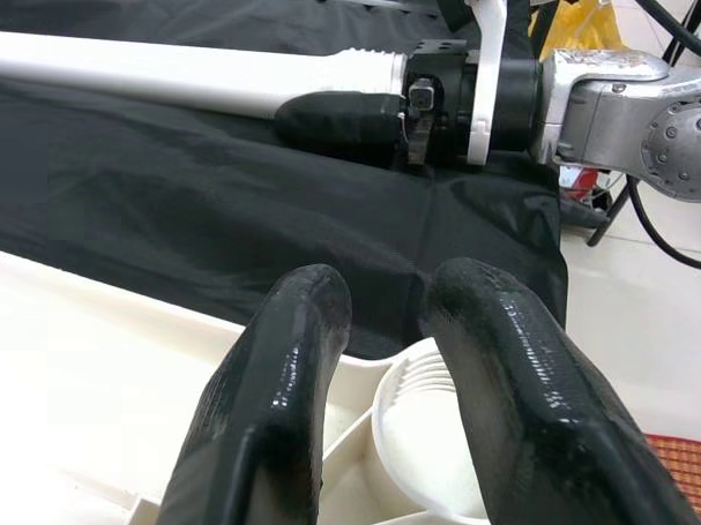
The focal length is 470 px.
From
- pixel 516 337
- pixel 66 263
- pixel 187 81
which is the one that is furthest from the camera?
pixel 187 81

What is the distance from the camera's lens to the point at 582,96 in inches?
9.18

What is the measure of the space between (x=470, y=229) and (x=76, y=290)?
191 millimetres

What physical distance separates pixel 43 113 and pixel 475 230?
28.1 centimetres

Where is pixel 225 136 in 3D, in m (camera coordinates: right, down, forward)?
(-0.077, -0.077, 0.282)

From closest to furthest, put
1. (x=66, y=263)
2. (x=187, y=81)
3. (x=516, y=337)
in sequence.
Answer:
(x=516, y=337) → (x=66, y=263) → (x=187, y=81)

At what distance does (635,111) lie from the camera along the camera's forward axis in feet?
0.74

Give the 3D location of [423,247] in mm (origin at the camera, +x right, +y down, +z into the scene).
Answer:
(36, -7, 234)

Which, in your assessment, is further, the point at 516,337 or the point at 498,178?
the point at 498,178

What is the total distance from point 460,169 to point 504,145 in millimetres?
30

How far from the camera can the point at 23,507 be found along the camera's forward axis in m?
0.15

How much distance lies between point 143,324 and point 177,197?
0.08 meters

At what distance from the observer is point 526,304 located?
0.07 m

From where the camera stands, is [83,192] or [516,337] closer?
[516,337]

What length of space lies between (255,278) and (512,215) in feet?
0.47

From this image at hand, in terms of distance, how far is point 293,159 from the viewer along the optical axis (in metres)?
0.27

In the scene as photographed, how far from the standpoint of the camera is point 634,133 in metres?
0.23

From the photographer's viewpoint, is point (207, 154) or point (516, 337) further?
point (207, 154)

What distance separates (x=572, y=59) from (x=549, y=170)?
2.66 inches

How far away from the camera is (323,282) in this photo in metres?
0.09

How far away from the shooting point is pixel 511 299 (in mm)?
74

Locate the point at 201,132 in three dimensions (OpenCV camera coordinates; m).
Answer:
(-0.093, -0.081, 0.284)

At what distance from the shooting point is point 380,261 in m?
0.23
